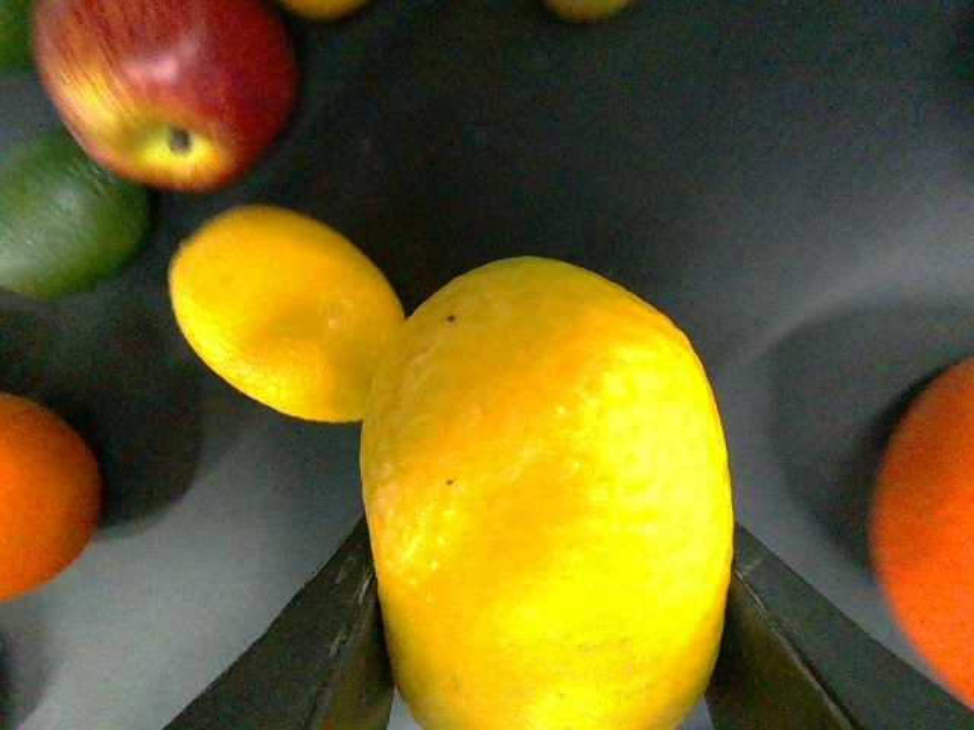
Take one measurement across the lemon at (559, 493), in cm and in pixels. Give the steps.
Real size ≈ 4.7 cm
Edges: (362, 493), (731, 493)
Size in the image = 731 - 362 = 369 px
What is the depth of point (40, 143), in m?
0.23
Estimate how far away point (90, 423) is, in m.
0.29
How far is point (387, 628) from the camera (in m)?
0.08
